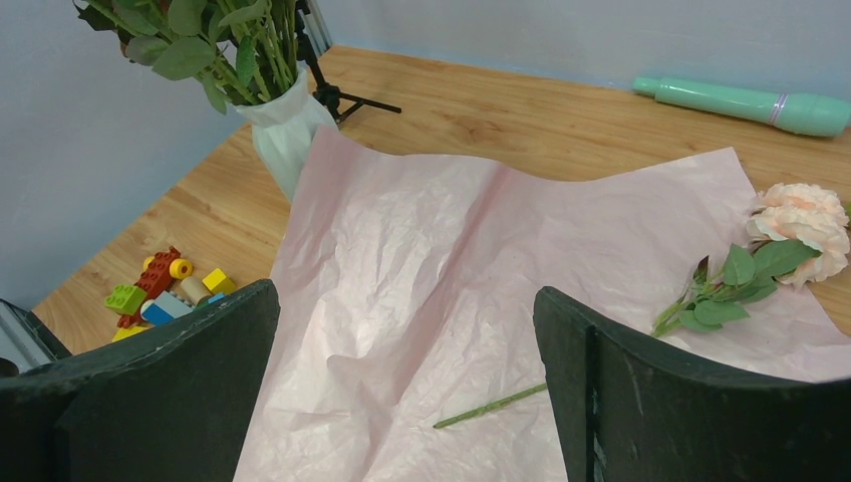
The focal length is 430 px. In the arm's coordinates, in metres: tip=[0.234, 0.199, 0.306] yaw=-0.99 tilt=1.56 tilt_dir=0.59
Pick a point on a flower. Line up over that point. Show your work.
Flower: at (787, 221)
Going straight down, the gripper lands at: (486, 468)
Error right in the picture ~ 0.290 m
Error up in the picture ~ 0.174 m
Picture right, in the arm's axes = (cos(yaw), sin(yaw)) = (cos(-0.99), sin(-0.99)) = (0.549, -0.836)
Picture up, in the arm's axes = (-sin(yaw), cos(yaw)) = (0.836, 0.549)
Move = error right * picture right + error up * picture up = 0.290 * (0.549, -0.836) + 0.174 * (0.836, 0.549) = (0.305, -0.147) m
Target = tip + move = (0.234, 0.199) + (0.305, -0.147) = (0.539, 0.052) m
Distance to move = sqrt(0.305**2 + (-0.147)**2) = 0.339 m
Lined up before moving (within 0.02 m)? 0.339 >= 0.02, so no
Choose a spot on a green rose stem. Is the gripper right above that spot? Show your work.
Green rose stem: at (501, 404)
Going straight down, the gripper lands at: (486, 468)
Error right in the picture ~ 0.019 m
Error up in the picture ~ 0.052 m
Picture right, in the arm's axes = (cos(yaw), sin(yaw)) = (cos(-0.99), sin(-0.99)) = (0.549, -0.836)
Picture up, in the arm's axes = (-sin(yaw), cos(yaw)) = (0.836, 0.549)
Move = error right * picture right + error up * picture up = 0.019 * (0.549, -0.836) + 0.052 * (0.836, 0.549) = (0.054, 0.013) m
Target = tip + move = (0.234, 0.199) + (0.054, 0.013) = (0.288, 0.212) m
Distance to move = sqrt(0.054**2 + 0.013**2) = 0.056 m
Lined up (within 0.02 m)? 0.056 >= 0.02, so no
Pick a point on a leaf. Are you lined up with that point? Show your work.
Leaf: at (187, 55)
Going straight down, the gripper lands at: (486, 468)
Error right in the picture ~ -0.148 m
Error up in the picture ~ 0.187 m
Picture right, in the arm's axes = (cos(yaw), sin(yaw)) = (cos(-0.99), sin(-0.99)) = (0.549, -0.836)
Picture up, in the arm's axes = (-sin(yaw), cos(yaw)) = (0.836, 0.549)
Move = error right * picture right + error up * picture up = -0.148 * (0.549, -0.836) + 0.187 * (0.836, 0.549) = (0.075, 0.226) m
Target = tip + move = (0.234, 0.199) + (0.075, 0.226) = (0.309, 0.425) m
Distance to move = sqrt(0.075**2 + 0.226**2) = 0.238 m
Lined up (within 0.02 m)? 0.238 >= 0.02, so no
